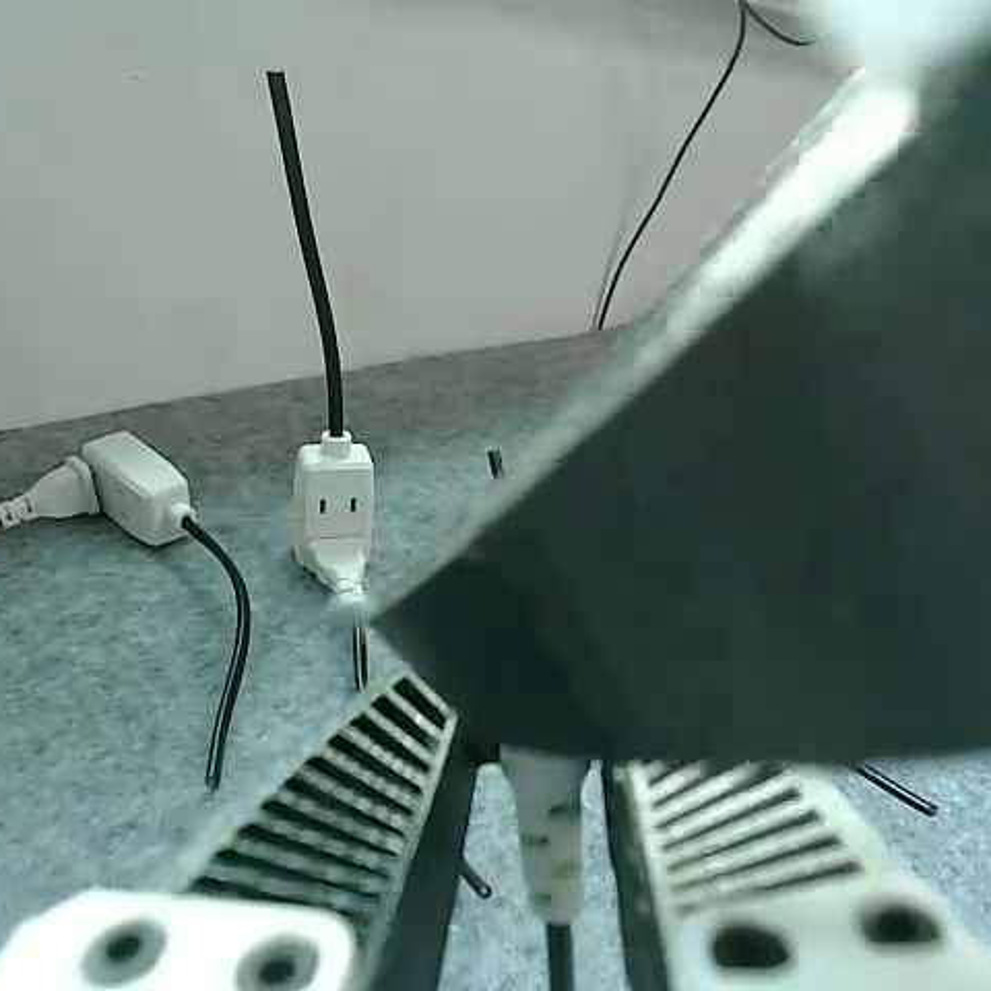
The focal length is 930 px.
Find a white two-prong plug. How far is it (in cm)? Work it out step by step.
Position in the image: (335, 469)
Endpoints: (333, 438), (333, 591)
Size in pixels = 591 - 438 = 153 px
Actual size ≈ 5.9 cm
Depth = focal length · actual size / size in pixels = 930 · 5.9 / 153 = 35.9 cm
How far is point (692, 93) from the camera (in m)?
0.65
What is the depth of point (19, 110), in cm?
37.5
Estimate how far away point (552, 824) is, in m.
0.12
